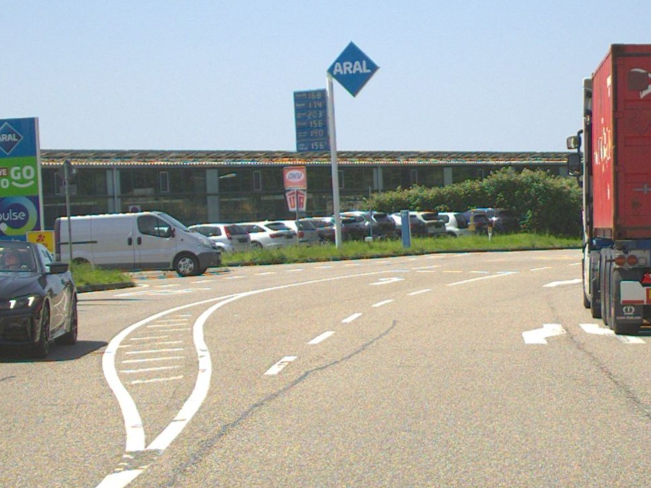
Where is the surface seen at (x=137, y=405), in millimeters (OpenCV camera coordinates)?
(-1573, 1349, 19512)

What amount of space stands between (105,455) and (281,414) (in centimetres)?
352

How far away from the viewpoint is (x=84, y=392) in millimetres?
21524

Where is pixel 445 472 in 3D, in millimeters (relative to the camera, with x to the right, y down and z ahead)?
(757, 1426, 14547)

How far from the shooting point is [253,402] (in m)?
20.3

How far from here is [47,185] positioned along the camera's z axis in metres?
52.6

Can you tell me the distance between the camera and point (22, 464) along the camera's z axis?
14.9m

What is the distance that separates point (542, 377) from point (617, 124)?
11931 mm

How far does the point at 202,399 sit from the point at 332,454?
5.08 metres

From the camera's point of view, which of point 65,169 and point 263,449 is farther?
point 65,169

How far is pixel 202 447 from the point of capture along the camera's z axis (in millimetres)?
16129

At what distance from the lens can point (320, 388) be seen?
73.1ft

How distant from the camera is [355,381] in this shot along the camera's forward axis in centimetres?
2319

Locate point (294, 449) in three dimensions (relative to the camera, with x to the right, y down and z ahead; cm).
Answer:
(-21, 141, 1598)

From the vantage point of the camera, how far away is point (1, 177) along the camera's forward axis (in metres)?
52.8

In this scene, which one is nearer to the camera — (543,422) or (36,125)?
(543,422)

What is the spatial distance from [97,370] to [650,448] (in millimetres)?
9973

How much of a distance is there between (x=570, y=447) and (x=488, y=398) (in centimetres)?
477

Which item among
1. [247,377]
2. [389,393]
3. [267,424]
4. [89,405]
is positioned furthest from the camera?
[247,377]

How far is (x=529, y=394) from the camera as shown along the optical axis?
70.2ft

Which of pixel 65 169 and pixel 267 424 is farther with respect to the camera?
pixel 65 169

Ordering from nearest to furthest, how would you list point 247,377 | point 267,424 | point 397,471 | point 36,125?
point 397,471 → point 267,424 → point 247,377 → point 36,125

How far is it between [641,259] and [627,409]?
10.8 metres
